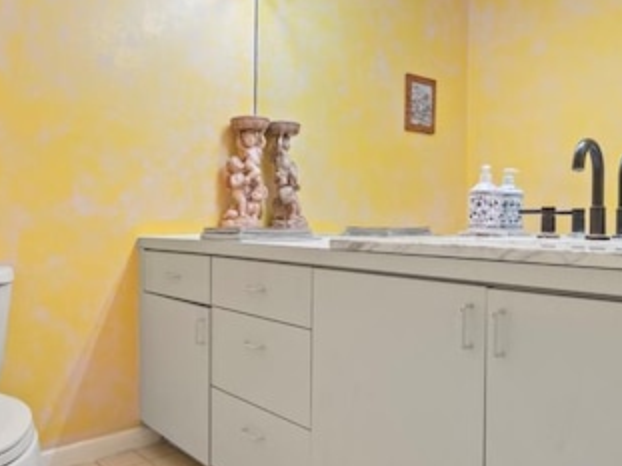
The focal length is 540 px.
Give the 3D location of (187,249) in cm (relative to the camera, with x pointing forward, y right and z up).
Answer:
(168, -40, -5)

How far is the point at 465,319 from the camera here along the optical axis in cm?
98

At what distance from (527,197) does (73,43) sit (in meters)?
1.56

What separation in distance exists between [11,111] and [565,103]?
171 centimetres

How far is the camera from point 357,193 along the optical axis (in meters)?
2.37

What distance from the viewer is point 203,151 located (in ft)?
6.78

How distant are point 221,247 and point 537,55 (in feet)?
3.90

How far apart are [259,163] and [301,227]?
31 centimetres

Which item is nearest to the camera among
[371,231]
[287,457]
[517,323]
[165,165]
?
[517,323]

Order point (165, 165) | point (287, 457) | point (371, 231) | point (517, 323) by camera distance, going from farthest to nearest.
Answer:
point (165, 165) > point (371, 231) > point (287, 457) > point (517, 323)

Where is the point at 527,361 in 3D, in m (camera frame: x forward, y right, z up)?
(0.90, 0.35, -0.21)

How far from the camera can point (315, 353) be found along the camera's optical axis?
4.17 feet

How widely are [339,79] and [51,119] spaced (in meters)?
1.20

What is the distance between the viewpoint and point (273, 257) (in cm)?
138

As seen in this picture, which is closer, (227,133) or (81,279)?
(81,279)

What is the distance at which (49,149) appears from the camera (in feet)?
5.54

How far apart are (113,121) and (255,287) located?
0.86 m

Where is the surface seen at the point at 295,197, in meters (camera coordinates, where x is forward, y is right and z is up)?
(2.20, -0.07, 0.15)

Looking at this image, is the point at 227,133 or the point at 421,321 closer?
the point at 421,321

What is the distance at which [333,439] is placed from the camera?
123cm

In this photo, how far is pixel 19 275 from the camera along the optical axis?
5.36 feet

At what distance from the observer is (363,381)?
45.7 inches
